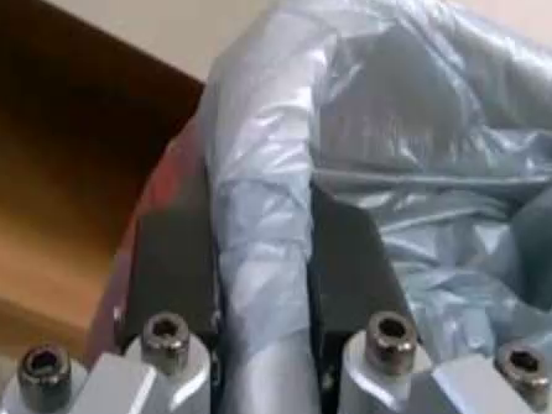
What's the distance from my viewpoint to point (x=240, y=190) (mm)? Approximately 106 millimeters.
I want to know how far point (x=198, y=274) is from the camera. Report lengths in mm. Looks like 105 millimeters.
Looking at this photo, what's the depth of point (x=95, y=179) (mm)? About 609 millimeters from the camera.
